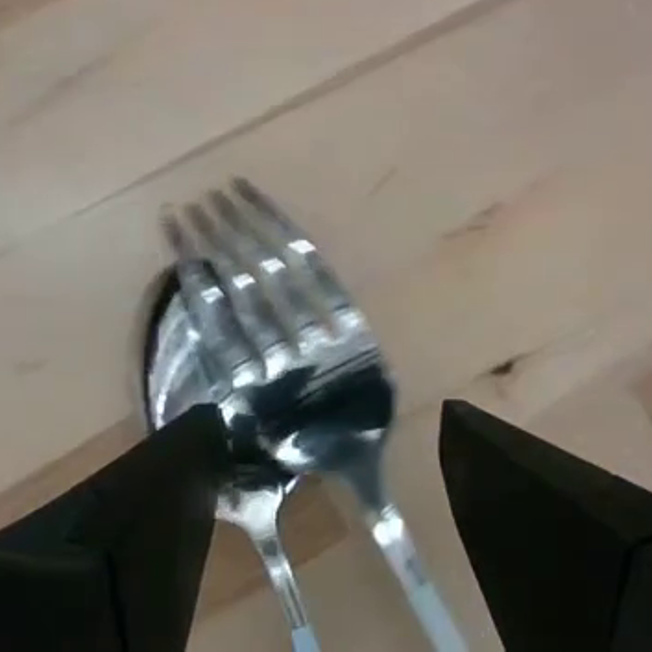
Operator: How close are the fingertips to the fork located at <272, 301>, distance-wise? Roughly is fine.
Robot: approx. 3cm
